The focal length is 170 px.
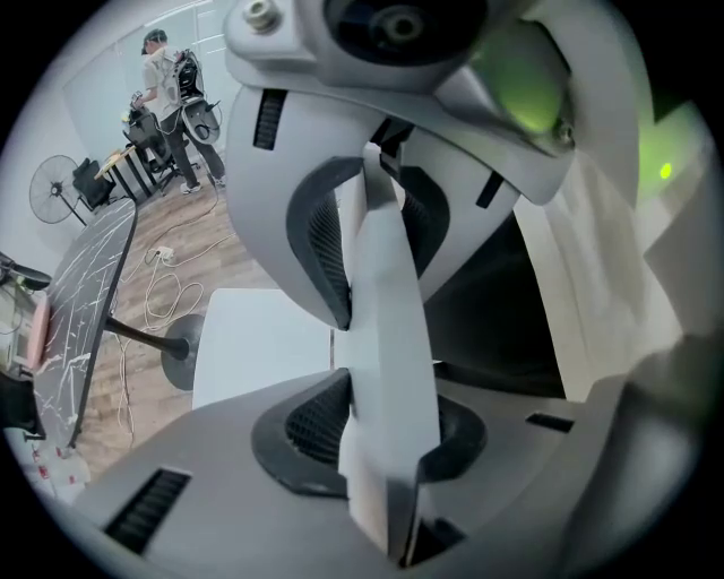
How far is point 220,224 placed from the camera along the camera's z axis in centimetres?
108.0

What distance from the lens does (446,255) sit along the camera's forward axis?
89 millimetres

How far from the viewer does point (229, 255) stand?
0.97m

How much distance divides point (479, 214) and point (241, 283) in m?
1.15

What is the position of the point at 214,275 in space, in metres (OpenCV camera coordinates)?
(-0.962, -0.089, 0.890)

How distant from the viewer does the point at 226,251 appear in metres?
0.98

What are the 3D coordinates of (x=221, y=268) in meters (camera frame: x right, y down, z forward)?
(-0.930, -0.135, 0.919)

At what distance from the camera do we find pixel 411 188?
3.17 inches

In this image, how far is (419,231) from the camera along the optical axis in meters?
0.09

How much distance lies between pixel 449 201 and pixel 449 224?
0.040ft

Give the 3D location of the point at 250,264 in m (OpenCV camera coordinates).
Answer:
(-0.724, -0.161, 0.968)

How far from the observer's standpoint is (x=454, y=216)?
8.2 centimetres

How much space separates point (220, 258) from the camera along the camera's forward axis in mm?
948

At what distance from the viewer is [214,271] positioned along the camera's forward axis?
900 mm
